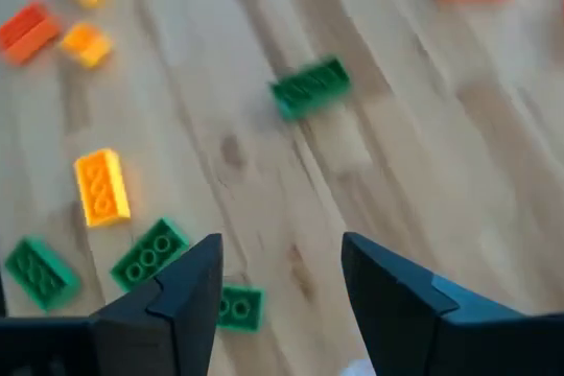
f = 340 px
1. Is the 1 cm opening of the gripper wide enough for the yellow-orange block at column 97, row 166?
no
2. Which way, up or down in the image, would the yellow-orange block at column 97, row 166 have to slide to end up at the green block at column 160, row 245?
down
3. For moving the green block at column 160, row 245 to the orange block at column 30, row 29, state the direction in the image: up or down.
up
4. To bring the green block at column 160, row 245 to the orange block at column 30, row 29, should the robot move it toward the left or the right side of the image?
left
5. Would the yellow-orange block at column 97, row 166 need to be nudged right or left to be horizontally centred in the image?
right
